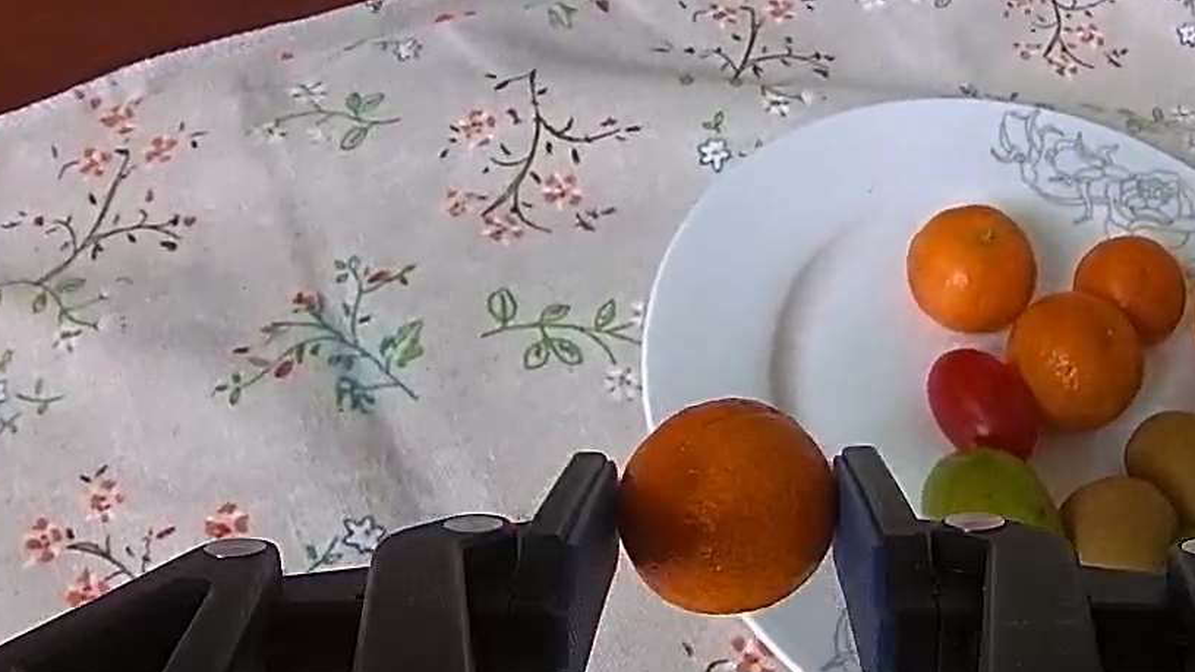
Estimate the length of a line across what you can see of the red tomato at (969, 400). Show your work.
True size ≈ 2.6 cm
Edges: (926, 396), (1038, 408)
Size in the image = √((1038 − 926)² + (408 − 396)²) = 113 px
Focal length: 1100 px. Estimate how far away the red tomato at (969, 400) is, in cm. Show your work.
Distance = focal length × true size ÷ size in the image = 1100 × 2.6 ÷ 113 = 25.3 cm
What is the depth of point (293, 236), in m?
0.267
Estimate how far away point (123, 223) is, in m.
0.259
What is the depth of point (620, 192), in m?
0.295
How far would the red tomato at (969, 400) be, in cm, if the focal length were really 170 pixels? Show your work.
Distance = focal length × true size ÷ size in the image = 170 × 2.6 ÷ 113 = 3.9 cm
